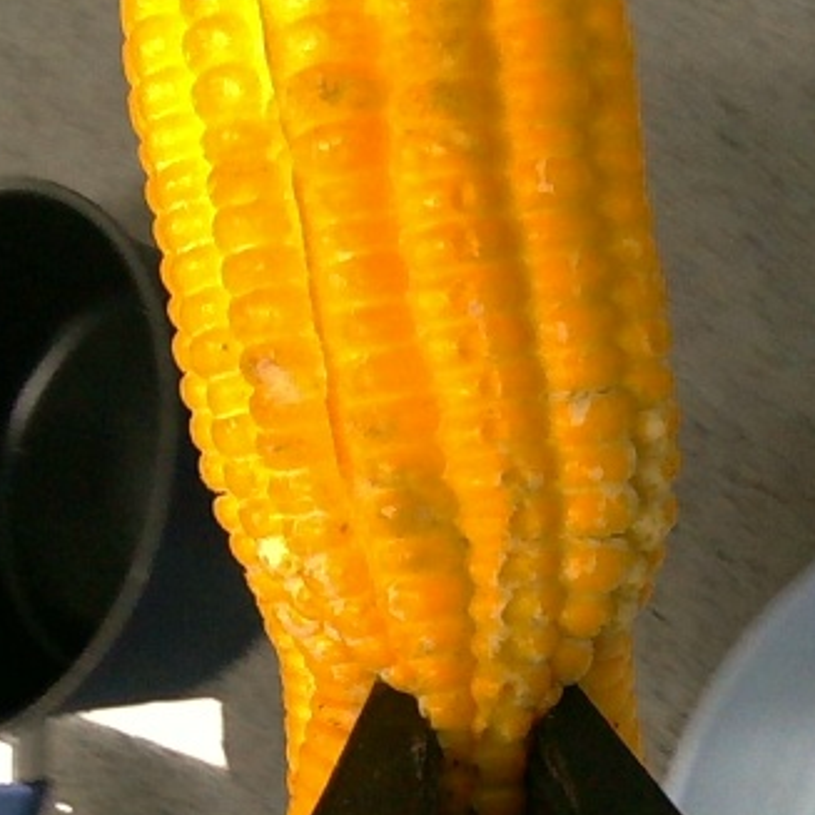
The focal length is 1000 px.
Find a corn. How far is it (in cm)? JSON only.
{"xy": [385, 66], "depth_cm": 8.2}
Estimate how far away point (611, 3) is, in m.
0.087
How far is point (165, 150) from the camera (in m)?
0.094
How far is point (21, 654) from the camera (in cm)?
36.0
